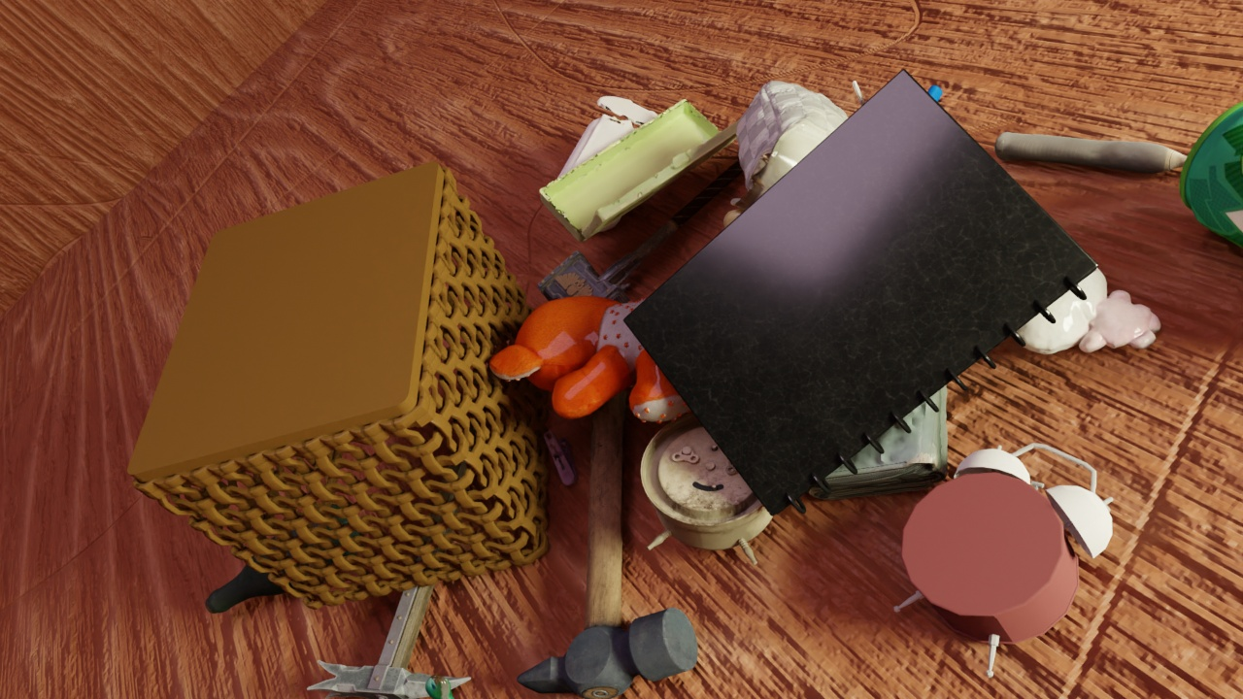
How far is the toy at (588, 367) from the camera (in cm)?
67.9
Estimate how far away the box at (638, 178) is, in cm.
84.5
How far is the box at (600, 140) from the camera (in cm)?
93.4
